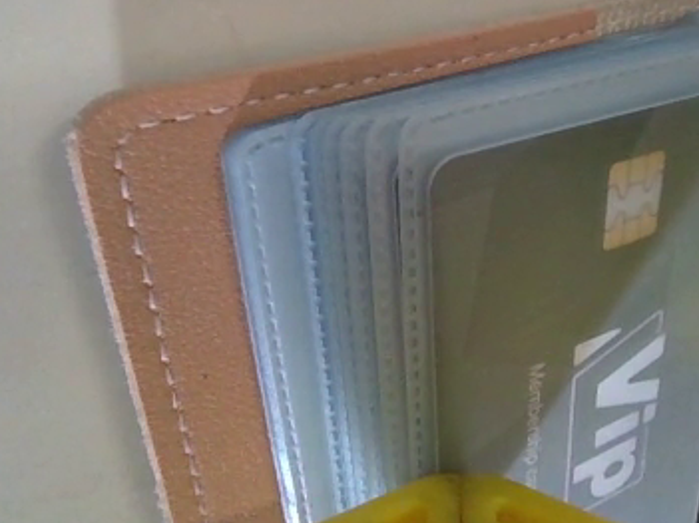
Give me the depth of the point at 520,94. Tell me briefly.

About 0.075 meters.

Give me the range from the camera to the point at 682,297. Tell me briefly.

The point at 682,297 sits about 0.095 meters away.

Measure how far the point at 520,94 and the point at 459,303 are from each other. Tell me briefly.

My estimate is 0.022 meters.

I'm checking: the point at 459,303 further than 0.049 meters from the camera?

Yes.

